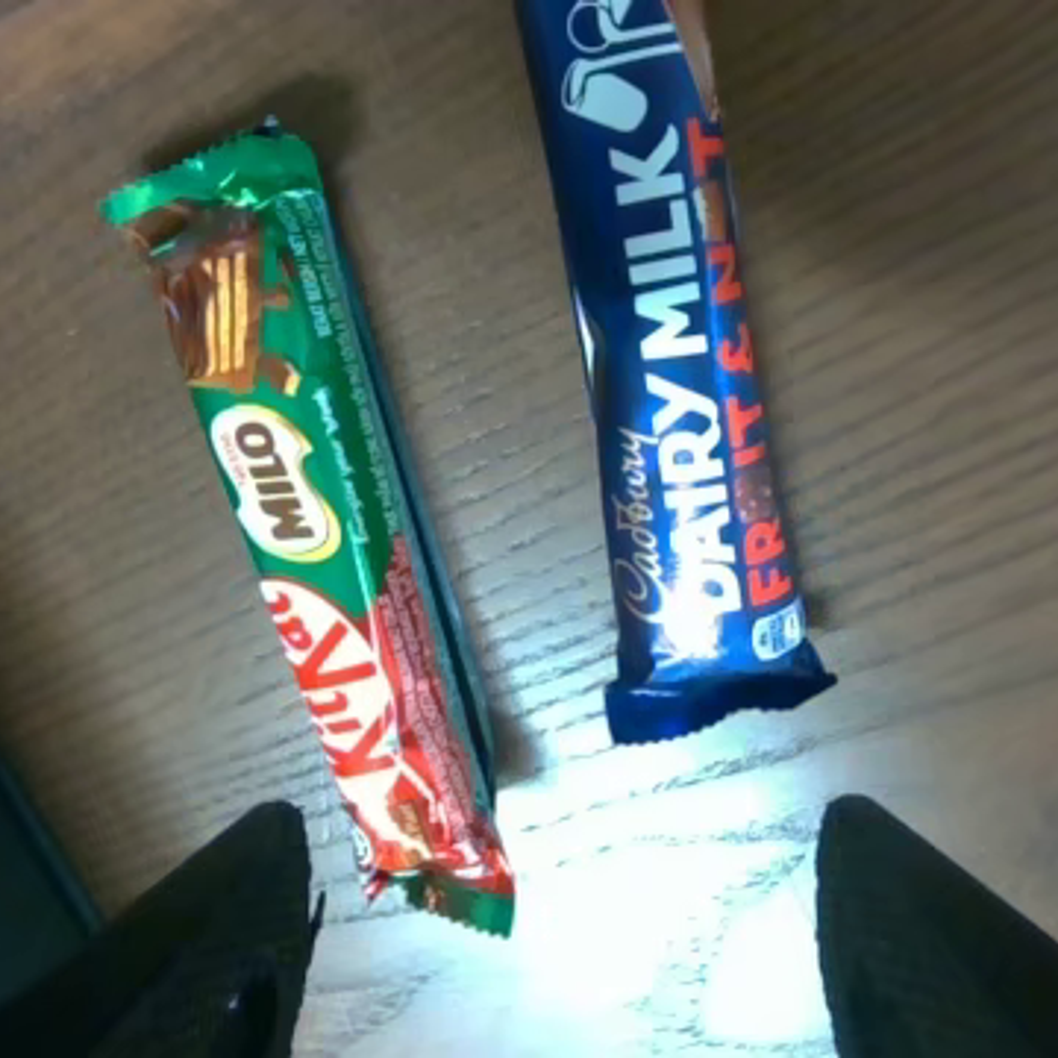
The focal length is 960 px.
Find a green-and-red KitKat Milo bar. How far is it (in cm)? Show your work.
Location: (221, 218)
Edge pixels: (198, 156), (498, 931)
Apparent size = sqrt((498 - 198)^2 + (931 - 156)^2) = 831 px
True size: about 14.1 cm
Distance = focal length * true size / apparent size = 960 * 14.1 / 831 = 16.3 cm
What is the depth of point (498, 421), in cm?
17.0
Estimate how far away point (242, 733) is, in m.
0.194
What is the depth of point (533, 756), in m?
0.187
